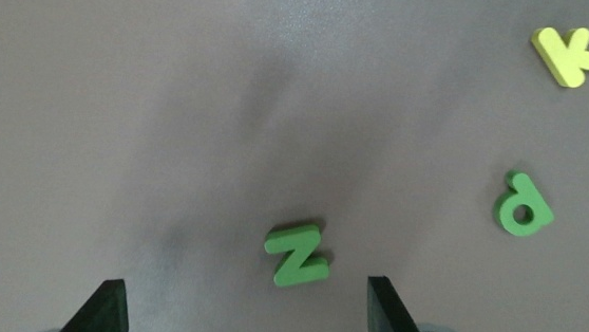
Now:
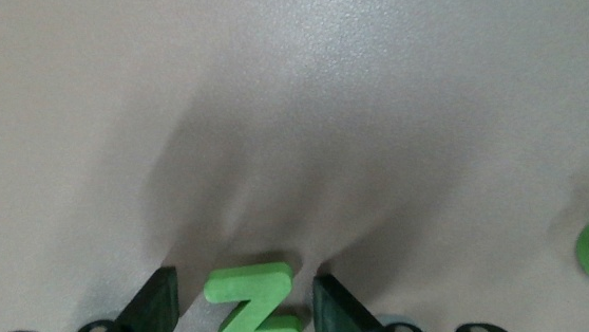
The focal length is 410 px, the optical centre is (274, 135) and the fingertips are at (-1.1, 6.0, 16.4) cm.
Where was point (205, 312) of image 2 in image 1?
[266, 259]
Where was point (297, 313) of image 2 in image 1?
[325, 255]
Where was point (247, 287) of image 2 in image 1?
[292, 242]
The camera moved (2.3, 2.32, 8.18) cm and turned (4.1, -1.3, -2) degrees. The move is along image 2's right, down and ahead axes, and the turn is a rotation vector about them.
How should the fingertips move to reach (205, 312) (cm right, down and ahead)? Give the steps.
Same point in image 1: (266, 259)
Lens distortion: small
With the camera's turn undone = (266, 259) rotated by (-4.1, 1.3, 2) degrees = (270, 292)
Disparity in x = 270 - 205 = 65 px
Pixels from centre = 270 - 274 = -4 px
Depth = (focal length · move right - pixels from centre · move ahead) / disparity = (410 · 2.3 - (-4) · 8.18) / 65 = (943 - (-32.72)) / 65 = 975.72 / 65 = 15.0 cm
Right of the camera = (x - centre x) · depth / focal length = (205 - 274) · 15.0 / 410 = -2.5 cm
Down from the camera = (y - centre y) · depth / focal length = (312 - 135) · 15.0 / 410 = 6.5 cm
Offset = (right, down, depth) - fingertips = (-2.5, 6.5, 15.0) - (-1.1, 6.0, 16.4) = (-1.4, 0.5, -1.4) cm
Would closing now pinch that exact spot? yes
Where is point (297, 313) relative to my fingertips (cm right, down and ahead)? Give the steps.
Same point in image 1: (325, 255)
Lens distortion: small
With the camera's turn undone = (325, 255) rotated by (-4.1, 1.3, 2) degrees = (331, 290)
Disparity in x = 331 - 297 = 34 px
Pixels from centre = 331 - 274 = 57 px
Depth = (focal length · move right - pixels from centre · move ahead) / disparity = (410 · 2.3 - 57 · 8.18) / 34 = (943 - 466.26) / 34 = 476.74 / 34 = 14.0 cm
Right of the camera = (x - centre x) · depth / focal length = (297 - 274) · 14.0 / 410 = 0.8 cm
Down from the camera = (y - centre y) · depth / focal length = (313 - 135) · 14.0 / 410 = 6.1 cm
Offset = (right, down, depth) - fingertips = (0.8, 6.1, 14.0) - (-1.1, 6.0, 16.4) = (1.9, 0.1, -2.4) cm
Would closing now pinch that exact spot? yes
